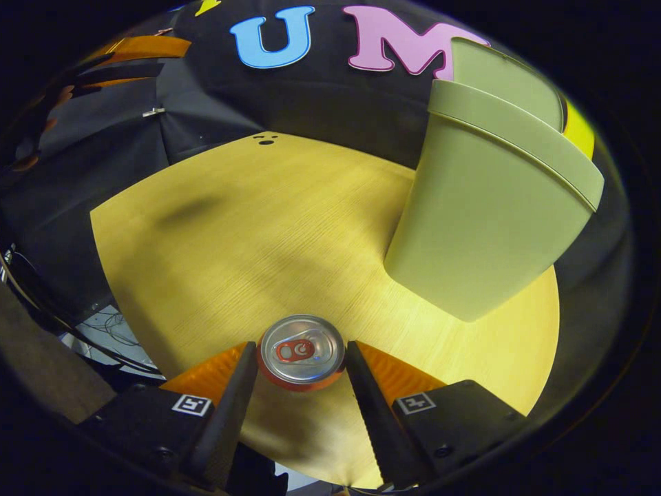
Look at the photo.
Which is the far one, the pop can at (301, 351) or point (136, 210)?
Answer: point (136, 210)
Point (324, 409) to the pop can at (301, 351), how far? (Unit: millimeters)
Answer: 122 mm
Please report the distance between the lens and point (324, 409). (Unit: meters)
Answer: 0.166 m
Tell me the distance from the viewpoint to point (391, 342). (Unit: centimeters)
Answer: 24.0 cm
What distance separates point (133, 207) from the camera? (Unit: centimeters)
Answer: 38.0 cm
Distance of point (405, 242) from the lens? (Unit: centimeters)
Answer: 26.3 cm
